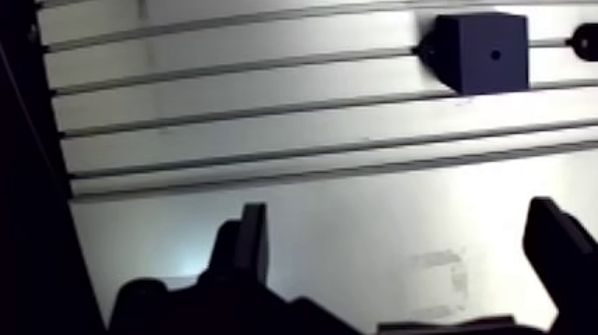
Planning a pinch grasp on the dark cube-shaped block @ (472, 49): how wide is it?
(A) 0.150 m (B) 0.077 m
B

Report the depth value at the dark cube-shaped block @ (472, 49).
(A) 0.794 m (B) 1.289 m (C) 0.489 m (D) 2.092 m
C

